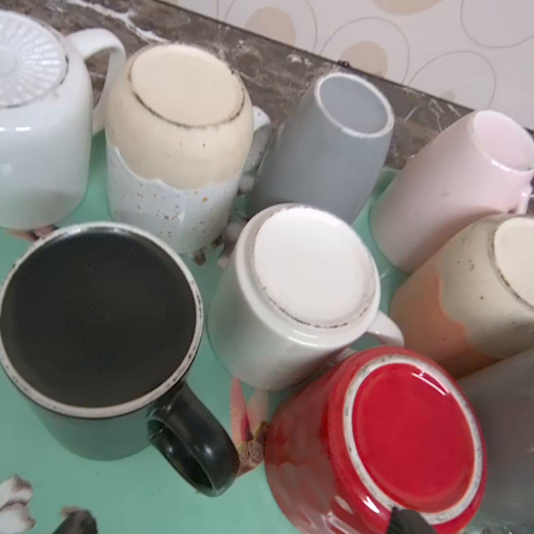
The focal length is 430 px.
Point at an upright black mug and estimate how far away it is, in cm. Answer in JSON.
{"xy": [100, 322], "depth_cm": 16.9}
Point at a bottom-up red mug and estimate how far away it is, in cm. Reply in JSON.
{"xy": [416, 435], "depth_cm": 19.3}
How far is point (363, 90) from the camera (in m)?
0.265
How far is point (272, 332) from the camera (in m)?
0.210
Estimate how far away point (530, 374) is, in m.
0.199
